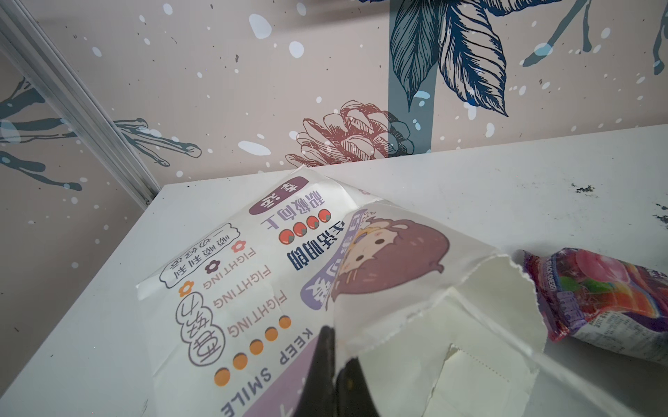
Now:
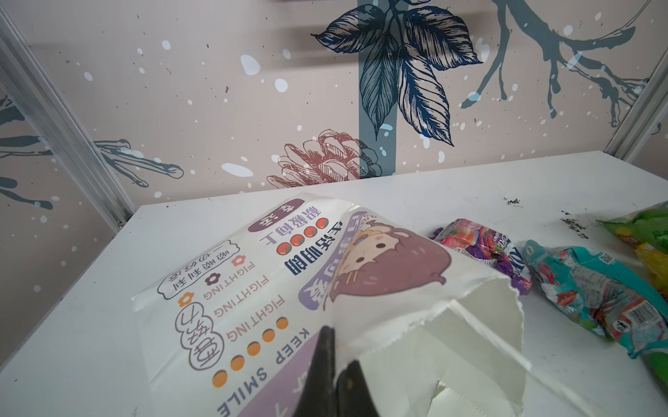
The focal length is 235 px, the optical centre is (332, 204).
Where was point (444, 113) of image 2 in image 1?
[498, 73]
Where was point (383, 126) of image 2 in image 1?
[418, 94]
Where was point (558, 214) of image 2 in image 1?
[651, 208]
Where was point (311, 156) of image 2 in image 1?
[333, 131]
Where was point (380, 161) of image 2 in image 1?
[413, 137]
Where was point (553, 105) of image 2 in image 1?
[660, 56]
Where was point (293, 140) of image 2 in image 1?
[312, 114]
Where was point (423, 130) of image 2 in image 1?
[468, 98]
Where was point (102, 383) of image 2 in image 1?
[120, 368]
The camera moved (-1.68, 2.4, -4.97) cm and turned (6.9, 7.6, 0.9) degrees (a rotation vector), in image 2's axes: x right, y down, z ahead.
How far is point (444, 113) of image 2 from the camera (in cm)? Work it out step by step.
Same point in image 1: (498, 73)
Lens distortion: small, but non-square pixels can throw off triangulation
Depth ≈ 51.6 cm
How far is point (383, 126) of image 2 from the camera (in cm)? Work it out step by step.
Same point in image 1: (418, 94)
Lens distortion: small, but non-square pixels can throw off triangulation
Depth ≈ 51.8 cm
